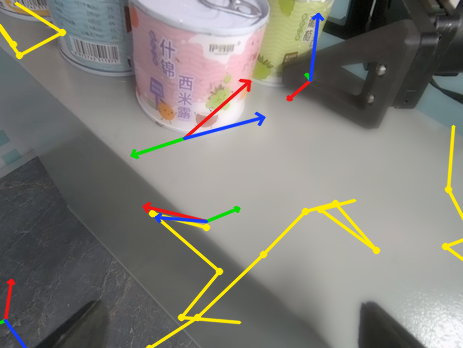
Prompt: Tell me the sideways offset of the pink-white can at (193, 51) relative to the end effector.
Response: 1.6 centimeters to the left

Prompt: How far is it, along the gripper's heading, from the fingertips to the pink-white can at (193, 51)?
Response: ~6.9 centimeters

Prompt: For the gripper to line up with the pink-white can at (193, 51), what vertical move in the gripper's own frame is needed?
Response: 8.2 centimeters up

